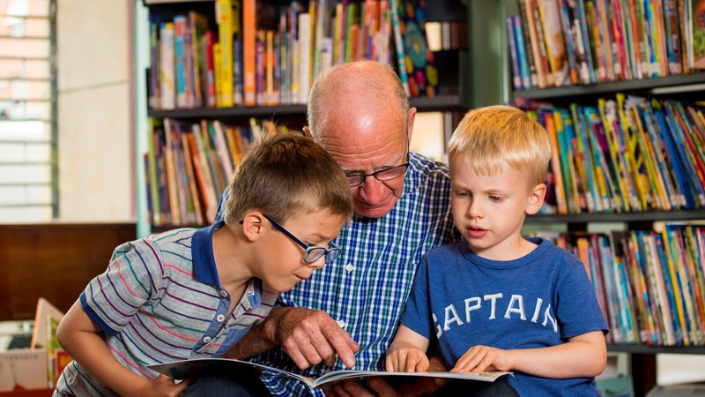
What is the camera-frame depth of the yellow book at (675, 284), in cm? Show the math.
Opposite edges: (664, 226), (687, 344)
Real span across the view ≈ 38.0 cm
Span in pixels = √((687 - 664)² + (344 - 226)²) = 120 px
Focal length ≈ 800 px
Distance from the camera = focal length · real span / span in pixels = 800 · 38.0 / 120 = 253.3 cm
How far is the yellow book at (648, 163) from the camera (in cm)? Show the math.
Opposite edges: (634, 104), (664, 209)
Real span across the view ≈ 34.3 cm
Span in pixels = √((664 - 634)² + (209 - 104)²) = 109 px
Distance from the camera = focal length · real span / span in pixels = 800 · 34.3 / 109 = 251.7 cm
